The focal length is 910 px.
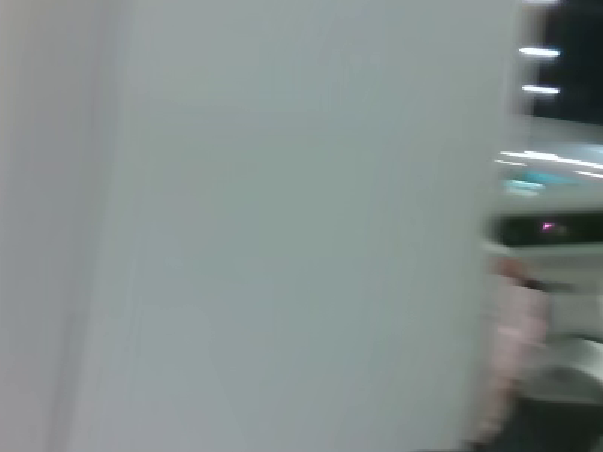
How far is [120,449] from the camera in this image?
792 mm

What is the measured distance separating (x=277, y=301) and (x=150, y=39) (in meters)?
0.25

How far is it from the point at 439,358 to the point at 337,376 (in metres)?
0.08

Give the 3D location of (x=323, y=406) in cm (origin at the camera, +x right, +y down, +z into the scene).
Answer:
(1.8, 14.4, 72.8)

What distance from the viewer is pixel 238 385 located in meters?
0.75

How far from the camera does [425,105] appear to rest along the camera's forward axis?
2.292 feet

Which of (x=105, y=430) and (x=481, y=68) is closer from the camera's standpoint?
(x=481, y=68)

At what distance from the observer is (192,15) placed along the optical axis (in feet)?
2.49

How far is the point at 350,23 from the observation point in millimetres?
716

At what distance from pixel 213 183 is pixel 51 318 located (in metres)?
0.19

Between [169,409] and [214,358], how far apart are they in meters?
0.06

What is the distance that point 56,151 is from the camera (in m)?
0.76

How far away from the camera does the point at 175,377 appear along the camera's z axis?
2.538 ft

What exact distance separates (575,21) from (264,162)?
3.18m

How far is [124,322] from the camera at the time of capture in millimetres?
788

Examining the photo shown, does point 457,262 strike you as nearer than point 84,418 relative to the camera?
Yes

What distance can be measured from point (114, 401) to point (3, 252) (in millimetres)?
169

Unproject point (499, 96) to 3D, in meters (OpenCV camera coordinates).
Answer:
(0.144, -0.095, 0.682)

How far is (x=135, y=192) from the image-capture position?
781 mm

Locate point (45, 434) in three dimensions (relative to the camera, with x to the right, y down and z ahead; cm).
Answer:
(-22.8, 18.7, 80.4)
